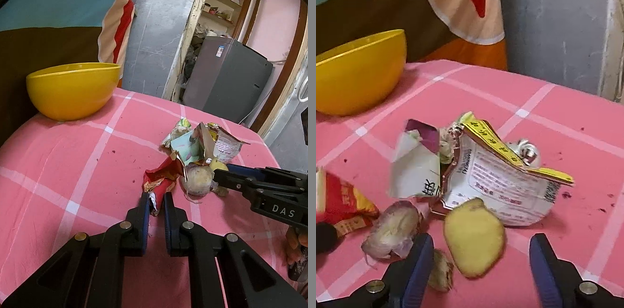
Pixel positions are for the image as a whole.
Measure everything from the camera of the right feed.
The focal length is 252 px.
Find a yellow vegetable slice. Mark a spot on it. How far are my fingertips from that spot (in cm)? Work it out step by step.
Where the fingertips would meet: pixel (480, 242), depth: about 12.9 cm
Yellow vegetable slice: pixel (475, 235), depth: about 12.8 cm
Forward = object depth - fingertip depth = 12.8 - 12.9 = -0.1 cm
Right of the fingertips: about -0.3 cm
Down from the fingertips: about -0.4 cm
Total distance = sqrt(forward^2 + right^2 + down^2) = sqrt((-0.1)^2 + (-0.3)^2 + (-0.4)^2) = 0.5 cm
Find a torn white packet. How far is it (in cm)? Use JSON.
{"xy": [501, 187], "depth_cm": 12.5}
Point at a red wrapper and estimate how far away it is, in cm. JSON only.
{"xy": [343, 201], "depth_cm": 13.1}
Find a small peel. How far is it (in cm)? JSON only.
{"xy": [442, 271], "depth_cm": 12.1}
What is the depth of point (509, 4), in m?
0.525
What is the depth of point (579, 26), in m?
0.481
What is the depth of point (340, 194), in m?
0.131
